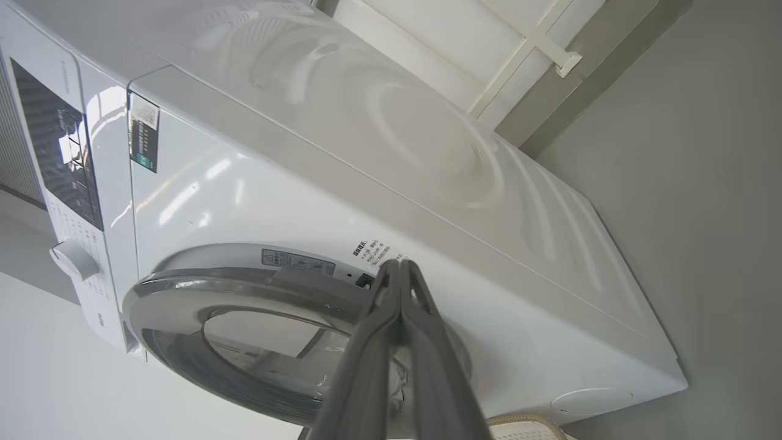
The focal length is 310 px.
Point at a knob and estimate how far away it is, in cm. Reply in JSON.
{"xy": [73, 260], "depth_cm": 33.5}
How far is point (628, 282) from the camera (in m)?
0.415
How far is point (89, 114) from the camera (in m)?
0.218
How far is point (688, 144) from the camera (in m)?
0.546
